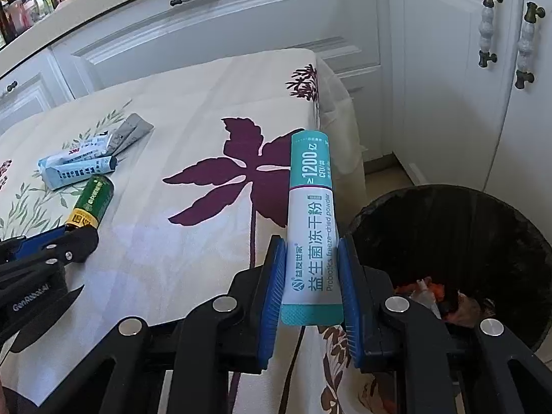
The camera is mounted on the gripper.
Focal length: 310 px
To grasp the limp teal-and-white powder sachet at (312, 221), the gripper must open about 2.1 centimetres.
The Euclidean distance from the limp teal-and-white powder sachet at (312, 221) to the bin at (503, 247) measures 36.0 centimetres.
Checking the limp teal-and-white powder sachet at (312, 221) against the bin at (503, 247), the one with less depth is the limp teal-and-white powder sachet.
